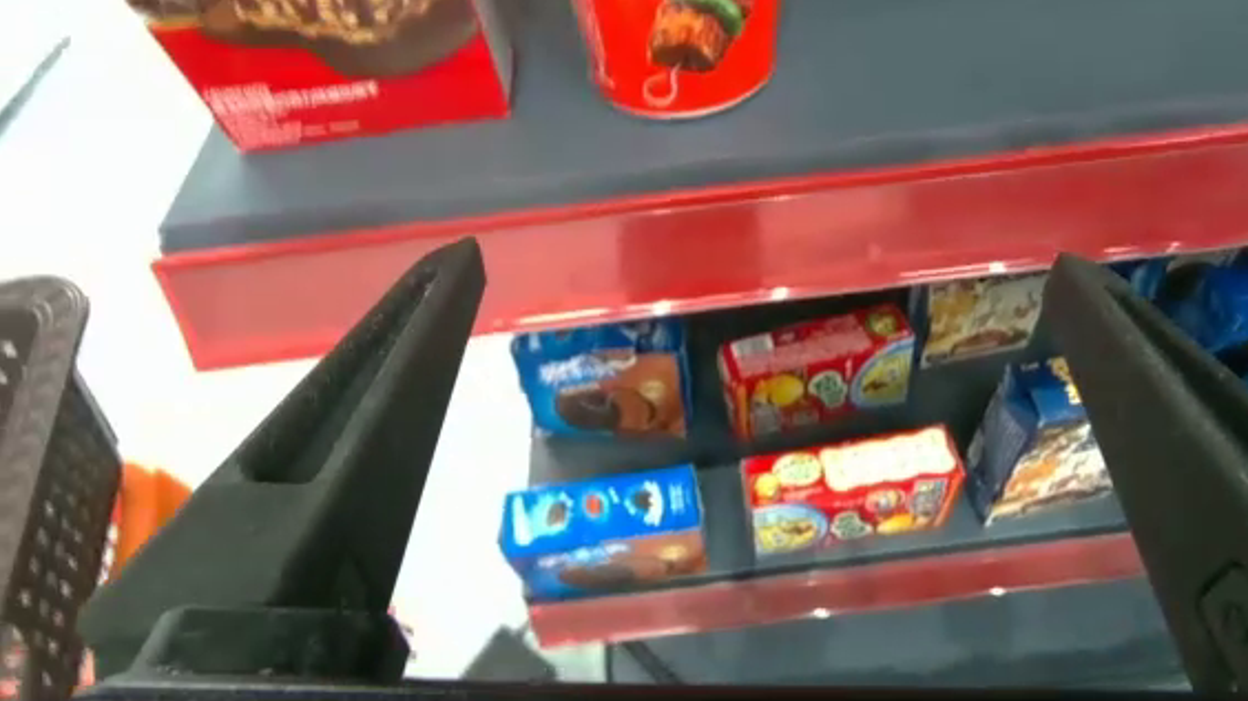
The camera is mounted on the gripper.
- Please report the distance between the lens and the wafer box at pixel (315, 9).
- 21 cm
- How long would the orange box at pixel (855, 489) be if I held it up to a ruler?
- 15 cm
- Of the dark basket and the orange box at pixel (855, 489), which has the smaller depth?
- The dark basket
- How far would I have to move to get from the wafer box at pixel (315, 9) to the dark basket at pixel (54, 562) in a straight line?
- 23 cm
